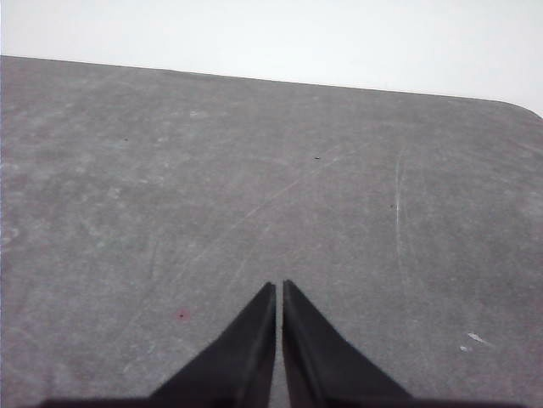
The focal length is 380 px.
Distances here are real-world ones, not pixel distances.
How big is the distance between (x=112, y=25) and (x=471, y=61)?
2.007 ft

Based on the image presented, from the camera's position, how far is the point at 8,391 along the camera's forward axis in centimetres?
20.1

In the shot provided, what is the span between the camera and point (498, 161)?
1.591 feet

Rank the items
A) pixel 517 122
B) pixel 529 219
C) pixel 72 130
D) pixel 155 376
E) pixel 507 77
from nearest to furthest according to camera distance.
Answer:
pixel 155 376, pixel 529 219, pixel 72 130, pixel 517 122, pixel 507 77

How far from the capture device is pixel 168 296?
0.27 meters

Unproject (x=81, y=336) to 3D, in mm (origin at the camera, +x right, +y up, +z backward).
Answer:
(-120, -81, -233)

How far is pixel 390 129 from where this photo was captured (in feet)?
1.79

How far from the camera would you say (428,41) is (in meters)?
0.64

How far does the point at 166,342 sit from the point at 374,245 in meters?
0.18

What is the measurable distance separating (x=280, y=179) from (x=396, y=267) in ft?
0.51

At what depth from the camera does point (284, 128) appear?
520 millimetres

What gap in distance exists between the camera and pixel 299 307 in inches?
4.08

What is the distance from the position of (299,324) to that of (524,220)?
369 millimetres

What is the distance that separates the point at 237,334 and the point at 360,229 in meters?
0.27

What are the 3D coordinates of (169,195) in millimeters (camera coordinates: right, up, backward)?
(-104, 7, -366)

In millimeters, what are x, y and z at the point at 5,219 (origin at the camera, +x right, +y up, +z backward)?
(-225, -14, -317)

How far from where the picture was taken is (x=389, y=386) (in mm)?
70

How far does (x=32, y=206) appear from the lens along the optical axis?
1.095 feet

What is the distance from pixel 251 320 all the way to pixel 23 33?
2.617 feet

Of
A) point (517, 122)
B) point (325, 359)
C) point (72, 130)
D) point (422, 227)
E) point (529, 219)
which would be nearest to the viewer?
point (325, 359)

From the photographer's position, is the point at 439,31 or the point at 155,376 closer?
the point at 155,376

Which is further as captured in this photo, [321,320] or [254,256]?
[254,256]

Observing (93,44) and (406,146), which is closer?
(406,146)
